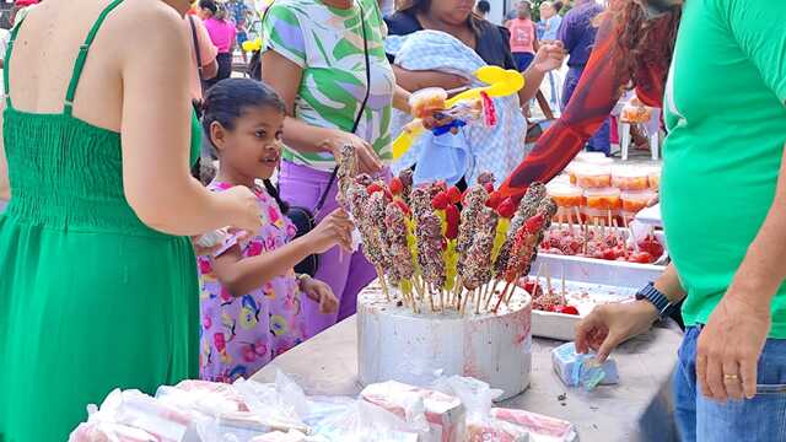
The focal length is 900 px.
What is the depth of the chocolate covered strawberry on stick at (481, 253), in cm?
161.8
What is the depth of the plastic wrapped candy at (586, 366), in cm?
178.1
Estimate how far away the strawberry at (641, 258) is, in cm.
268.0
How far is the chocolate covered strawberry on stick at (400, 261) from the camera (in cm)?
166.4
